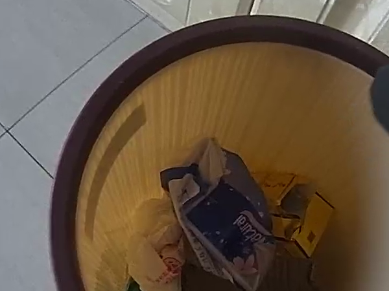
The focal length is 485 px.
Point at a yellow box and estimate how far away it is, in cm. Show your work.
Location: (312, 226)
Edges: (300, 248), (325, 199)
Size in the image = sqrt((325 - 300)^2 + (248 - 199)^2) = 55 px
Actual size ≈ 4.8 cm
Distance = focal length * actual size / size in the image = 485 * 4.8 / 55 = 42.3 cm
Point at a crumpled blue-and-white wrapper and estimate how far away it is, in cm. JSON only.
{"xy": [224, 222], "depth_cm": 37.4}
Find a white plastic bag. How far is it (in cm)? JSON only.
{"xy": [155, 260], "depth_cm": 37.7}
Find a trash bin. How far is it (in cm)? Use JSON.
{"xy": [266, 34], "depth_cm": 27.2}
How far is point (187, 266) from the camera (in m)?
0.39
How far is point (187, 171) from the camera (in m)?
0.36
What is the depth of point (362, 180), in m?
0.35
